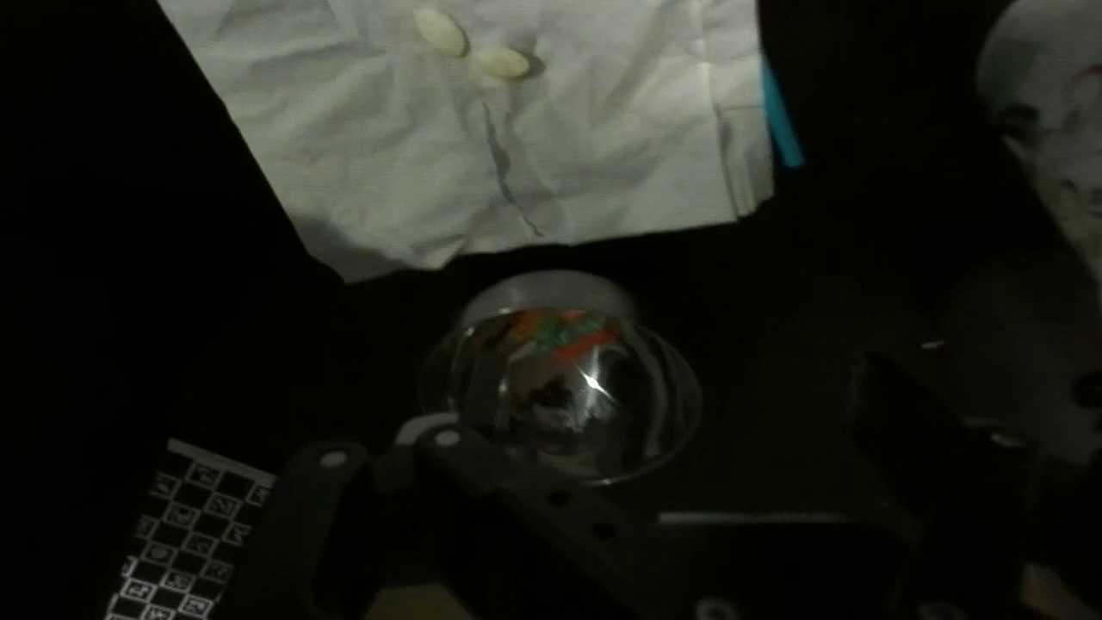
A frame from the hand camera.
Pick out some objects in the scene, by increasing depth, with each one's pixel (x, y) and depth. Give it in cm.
- white oval pill: [438, 28]; 22.2 cm
- white oval pill: [502, 63]; 22.9 cm
- blue plastic stick: [778, 119]; 23.9 cm
- white paper napkin: [382, 151]; 25.7 cm
- shiny metal bowl: [595, 398]; 30.8 cm
- black white checkered board: [200, 509]; 42.0 cm

